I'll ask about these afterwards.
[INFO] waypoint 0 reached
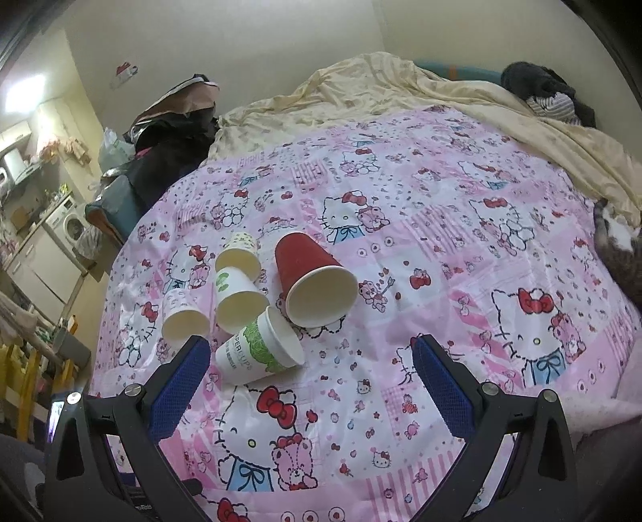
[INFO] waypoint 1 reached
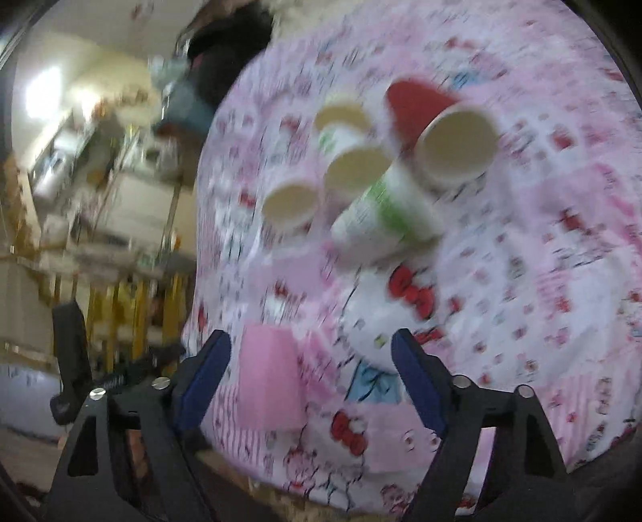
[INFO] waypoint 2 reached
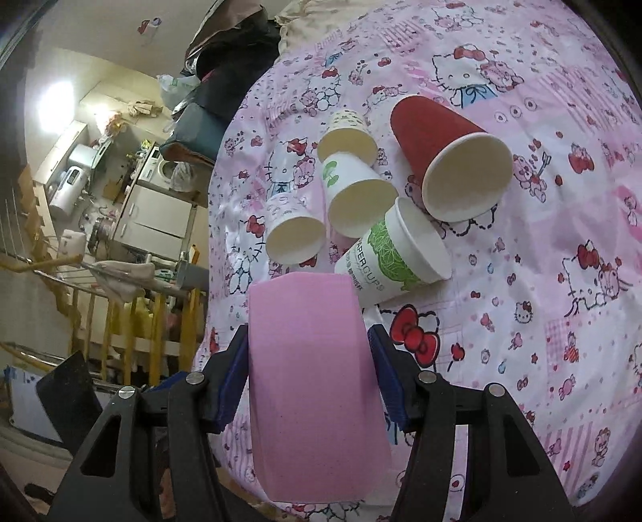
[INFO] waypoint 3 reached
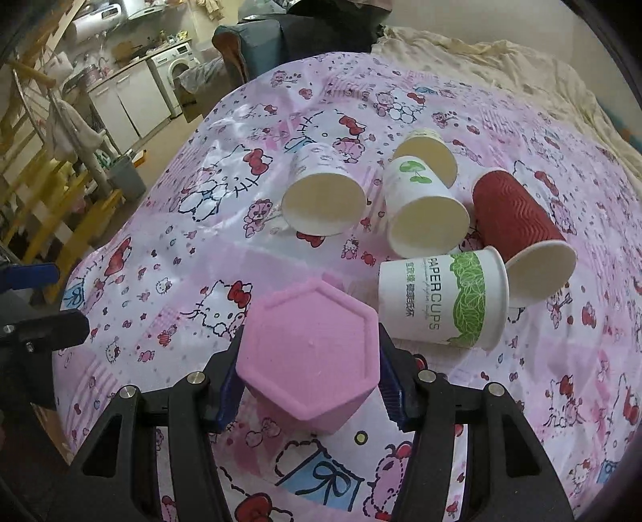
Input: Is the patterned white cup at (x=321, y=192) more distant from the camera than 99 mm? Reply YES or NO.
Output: YES
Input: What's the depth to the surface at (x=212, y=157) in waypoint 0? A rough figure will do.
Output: 872 mm
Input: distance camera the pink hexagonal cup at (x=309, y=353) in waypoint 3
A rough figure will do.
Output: 76 mm
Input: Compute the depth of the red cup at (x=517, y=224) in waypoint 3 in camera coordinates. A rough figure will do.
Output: 141 mm
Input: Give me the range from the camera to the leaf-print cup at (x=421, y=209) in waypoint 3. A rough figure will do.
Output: 164 mm
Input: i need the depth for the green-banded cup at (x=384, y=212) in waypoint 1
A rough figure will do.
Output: 176 mm
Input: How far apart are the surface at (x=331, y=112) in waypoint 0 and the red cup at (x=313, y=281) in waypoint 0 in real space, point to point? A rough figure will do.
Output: 1062 mm
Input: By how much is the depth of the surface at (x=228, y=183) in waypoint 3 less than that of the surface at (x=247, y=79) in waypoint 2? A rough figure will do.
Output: 463 mm
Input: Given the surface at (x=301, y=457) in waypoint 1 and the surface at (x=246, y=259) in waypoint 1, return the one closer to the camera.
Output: the surface at (x=301, y=457) in waypoint 1
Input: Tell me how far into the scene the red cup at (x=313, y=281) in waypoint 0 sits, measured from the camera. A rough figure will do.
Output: 259 mm
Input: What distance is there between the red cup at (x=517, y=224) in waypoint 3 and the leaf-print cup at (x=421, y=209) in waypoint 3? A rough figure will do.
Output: 85 mm
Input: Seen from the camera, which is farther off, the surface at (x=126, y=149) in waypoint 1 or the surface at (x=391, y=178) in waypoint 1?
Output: the surface at (x=126, y=149) in waypoint 1
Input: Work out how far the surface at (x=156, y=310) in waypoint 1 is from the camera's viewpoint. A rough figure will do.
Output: 1651 mm
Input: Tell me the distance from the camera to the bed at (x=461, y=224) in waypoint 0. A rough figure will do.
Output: 324 mm
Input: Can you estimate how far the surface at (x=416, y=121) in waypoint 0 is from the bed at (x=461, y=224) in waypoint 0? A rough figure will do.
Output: 574 mm
